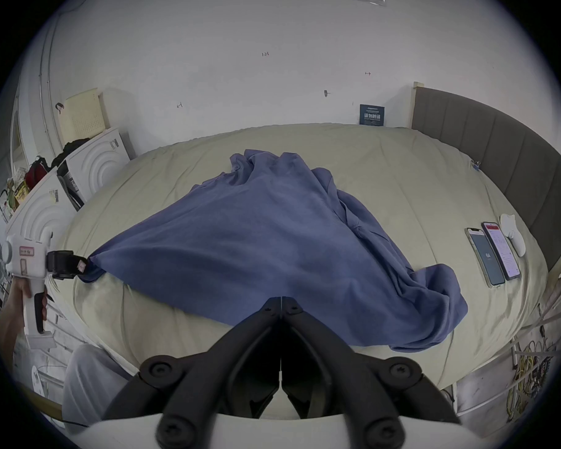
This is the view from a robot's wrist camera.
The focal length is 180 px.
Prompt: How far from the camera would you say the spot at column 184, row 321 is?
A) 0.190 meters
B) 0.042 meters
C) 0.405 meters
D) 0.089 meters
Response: A

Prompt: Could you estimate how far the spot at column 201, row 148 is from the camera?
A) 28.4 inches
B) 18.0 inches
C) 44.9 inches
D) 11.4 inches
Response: A

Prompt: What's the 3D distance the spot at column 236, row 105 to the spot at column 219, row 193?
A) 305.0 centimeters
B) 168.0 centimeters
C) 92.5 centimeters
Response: C

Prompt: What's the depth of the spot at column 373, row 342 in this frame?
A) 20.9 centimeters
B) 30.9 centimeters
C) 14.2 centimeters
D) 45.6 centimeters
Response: C

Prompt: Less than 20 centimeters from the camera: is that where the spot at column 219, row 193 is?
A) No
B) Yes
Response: A

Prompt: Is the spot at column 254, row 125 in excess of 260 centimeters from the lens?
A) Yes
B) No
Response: B

